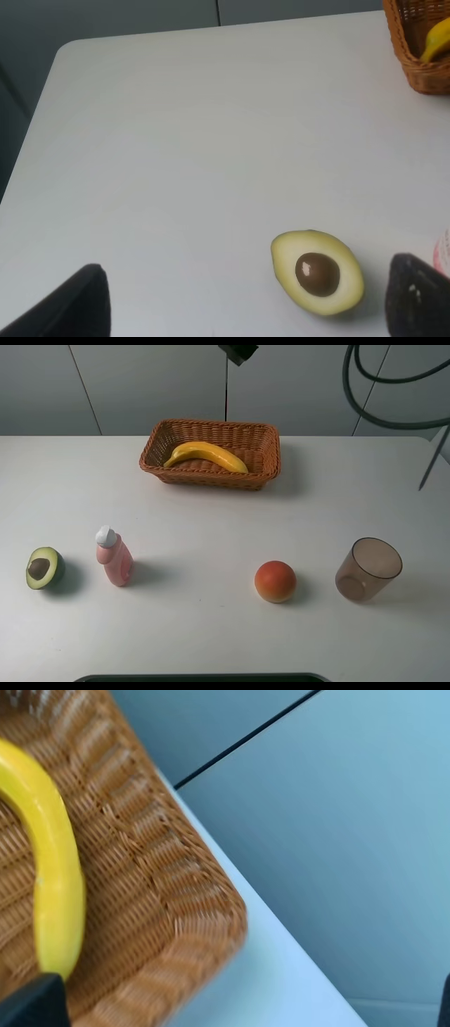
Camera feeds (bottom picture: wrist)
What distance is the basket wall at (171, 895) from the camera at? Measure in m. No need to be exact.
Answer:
approx. 0.43 meters
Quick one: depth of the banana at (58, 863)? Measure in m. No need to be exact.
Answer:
approx. 0.35 meters
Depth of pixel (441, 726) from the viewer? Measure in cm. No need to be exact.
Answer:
approx. 42 centimeters
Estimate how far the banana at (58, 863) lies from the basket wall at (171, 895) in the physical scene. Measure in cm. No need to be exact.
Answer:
approx. 11 centimeters
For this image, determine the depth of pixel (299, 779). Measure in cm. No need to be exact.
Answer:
approx. 55 centimeters
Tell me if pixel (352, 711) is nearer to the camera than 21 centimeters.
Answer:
nope
